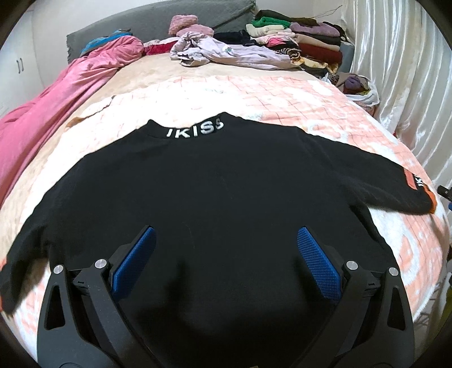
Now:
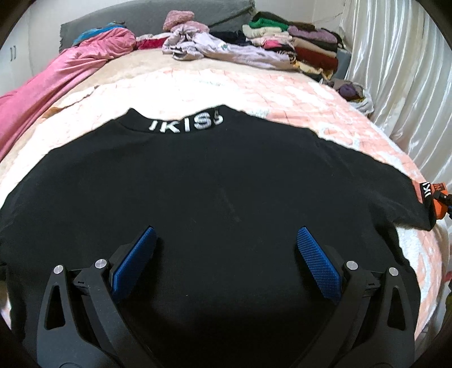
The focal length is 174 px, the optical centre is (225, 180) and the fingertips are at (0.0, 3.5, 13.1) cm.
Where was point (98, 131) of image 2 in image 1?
[125, 139]
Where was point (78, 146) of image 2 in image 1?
[109, 151]
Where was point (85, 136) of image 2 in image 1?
[114, 143]
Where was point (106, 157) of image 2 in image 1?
[135, 158]
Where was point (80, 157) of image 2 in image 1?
[113, 159]
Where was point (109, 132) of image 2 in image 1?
[134, 139]
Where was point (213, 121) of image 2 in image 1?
[216, 127]
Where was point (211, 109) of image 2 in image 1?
[213, 118]
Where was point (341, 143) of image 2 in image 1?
[328, 138]
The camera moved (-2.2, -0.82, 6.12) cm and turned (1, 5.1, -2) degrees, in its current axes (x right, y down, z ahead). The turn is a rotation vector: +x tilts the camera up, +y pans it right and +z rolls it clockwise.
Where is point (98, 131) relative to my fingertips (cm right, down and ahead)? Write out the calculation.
In image 1: (125, 139)
Lens distortion: too large to triangulate
Depth by eye ≈ 16.5 cm
Right of the camera ≈ -15.6 cm
Down from the camera ≈ -5.9 cm
From the fingertips = (right, down, depth) - fingertips = (-15.6, -5.9, 16.5) - (0.0, 3.5, 13.1) = (-15.6, -9.4, 3.4) cm
Is that point where the fingertips would close? no
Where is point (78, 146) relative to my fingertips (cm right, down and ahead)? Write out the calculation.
In image 1: (109, 151)
Lens distortion: too large to triangulate
Depth by eye ≈ 14.8 cm
Right of the camera ≈ -17.4 cm
Down from the camera ≈ -4.0 cm
From the fingertips = (right, down, depth) - fingertips = (-17.4, -4.0, 14.8) - (0.0, 3.5, 13.1) = (-17.4, -7.5, 1.7) cm
Is that point where the fingertips would close? no
